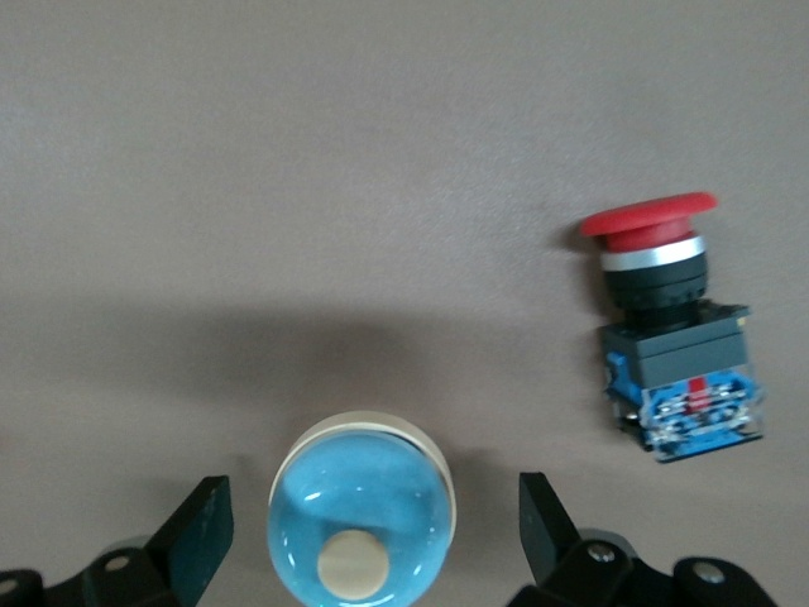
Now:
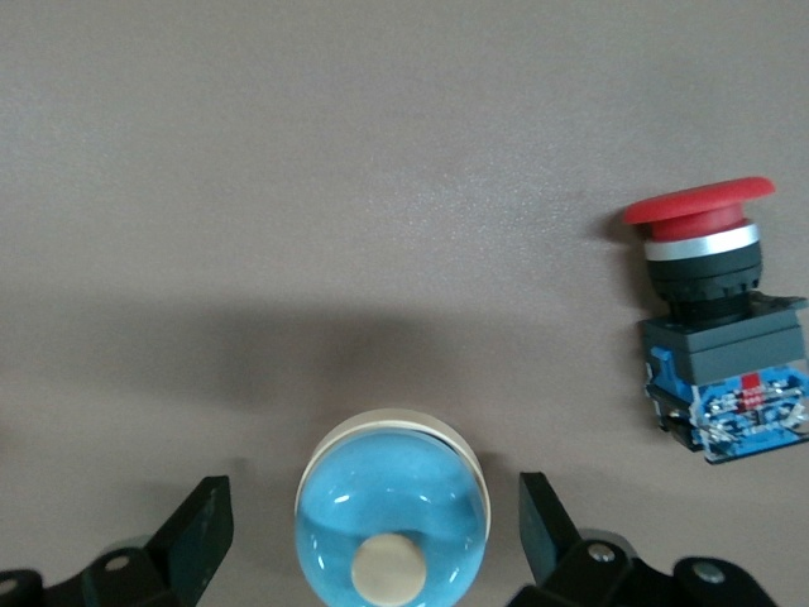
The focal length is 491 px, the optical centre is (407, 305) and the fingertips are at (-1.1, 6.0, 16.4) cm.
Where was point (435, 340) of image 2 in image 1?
[404, 345]
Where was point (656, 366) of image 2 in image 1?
[614, 370]
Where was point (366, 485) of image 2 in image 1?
[335, 484]
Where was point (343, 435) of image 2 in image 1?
[315, 436]
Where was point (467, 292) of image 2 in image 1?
[434, 300]
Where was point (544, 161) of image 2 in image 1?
[507, 174]
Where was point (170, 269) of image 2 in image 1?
[150, 278]
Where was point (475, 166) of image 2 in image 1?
[442, 179]
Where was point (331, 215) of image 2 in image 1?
[304, 226]
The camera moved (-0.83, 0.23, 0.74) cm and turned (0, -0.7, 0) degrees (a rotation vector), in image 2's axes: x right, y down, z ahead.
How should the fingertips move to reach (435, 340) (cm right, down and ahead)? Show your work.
In image 1: (404, 345)
Lens distortion: small
Corrected for the turn = (404, 345) rotated by (0, 0.7, 0) degrees = (410, 345)
Disparity in x = 410 - 435 = -25 px
Pixels from centre = 410 - 407 = 3 px
Depth = (focal length * move right - pixels from centre * move ahead) / disparity = (491 * (-0.83) - 3 * 0.74) / (-25) = (-407.53 - 2.22) / (-25) = -409.75 / (-25) = 16.4 cm
Right of the camera = (x - centre x) * depth / focal length = (435 - 407) * 16.4 / 491 = 0.9 cm
Down from the camera = (y - centre y) * depth / focal length = (340 - 305) * 16.4 / 491 = 1.2 cm
Offset = (right, down, depth) - fingertips = (0.9, 1.2, 16.4) - (-1.1, 6.0, 16.4) = (2.0, -4.8, 0.0) cm
Would the fingertips close on that exact spot? no
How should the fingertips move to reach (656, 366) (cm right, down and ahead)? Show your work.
In image 1: (614, 370)
Lens distortion: small
Corrected for the turn = (614, 370) rotated by (0, 0.7, 0) degrees = (621, 370)
Disparity in x = 621 - 656 = -35 px
Pixels from centre = 621 - 407 = 214 px
Depth = (focal length * move right - pixels from centre * move ahead) / disparity = (491 * (-0.83) - 214 * 0.74) / (-35) = (-407.53 - 158.36) / (-35) = -565.89 / (-35) = 16.2 cm
Right of the camera = (x - centre x) * depth / focal length = (656 - 407) * 16.2 / 491 = 8.2 cm
Down from the camera = (y - centre y) * depth / focal length = (366 - 305) * 16.2 / 491 = 2.0 cm
Offset = (right, down, depth) - fingertips = (8.2, 2.0, 16.2) - (-1.1, 6.0, 16.4) = (9.3, -4.0, -0.2) cm
Would the fingertips close on that exact spot? no
